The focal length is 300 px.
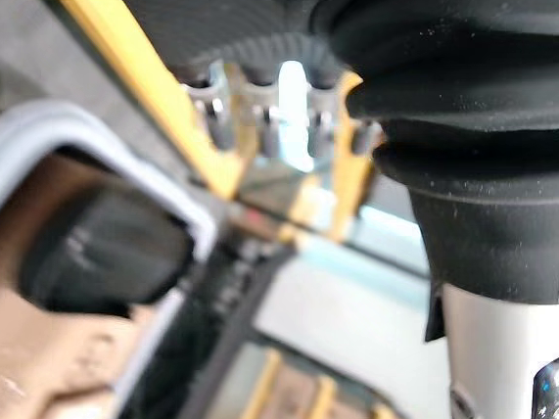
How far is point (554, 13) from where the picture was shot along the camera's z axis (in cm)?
4.2

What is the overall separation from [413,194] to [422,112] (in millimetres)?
33

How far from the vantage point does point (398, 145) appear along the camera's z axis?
0.08 metres

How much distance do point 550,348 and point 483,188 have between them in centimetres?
4.8

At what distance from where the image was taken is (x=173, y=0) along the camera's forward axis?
0.239ft

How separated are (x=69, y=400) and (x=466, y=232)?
51.2 cm

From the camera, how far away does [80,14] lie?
486 mm

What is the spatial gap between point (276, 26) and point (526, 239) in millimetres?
77

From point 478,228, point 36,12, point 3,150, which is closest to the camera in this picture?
point 478,228

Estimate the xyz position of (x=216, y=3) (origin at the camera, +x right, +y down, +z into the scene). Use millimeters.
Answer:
(-15, -49, 72)

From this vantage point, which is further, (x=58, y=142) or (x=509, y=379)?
(x=58, y=142)

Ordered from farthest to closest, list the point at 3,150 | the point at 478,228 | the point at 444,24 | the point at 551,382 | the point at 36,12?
the point at 36,12 > the point at 3,150 > the point at 551,382 > the point at 478,228 > the point at 444,24

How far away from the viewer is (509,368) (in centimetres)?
8.6

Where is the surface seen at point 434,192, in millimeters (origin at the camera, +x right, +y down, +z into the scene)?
(35, -4, 67)

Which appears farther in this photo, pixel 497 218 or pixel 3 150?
pixel 3 150

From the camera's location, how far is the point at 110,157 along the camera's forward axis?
0.942ft

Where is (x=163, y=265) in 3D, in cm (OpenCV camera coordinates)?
(-15.6, 7.6, 39.7)

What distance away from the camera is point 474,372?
0.10 metres

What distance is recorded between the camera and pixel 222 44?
0.283ft

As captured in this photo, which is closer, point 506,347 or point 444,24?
point 444,24

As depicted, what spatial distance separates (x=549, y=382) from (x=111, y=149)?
0.33 meters

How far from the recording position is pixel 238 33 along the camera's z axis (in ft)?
0.27
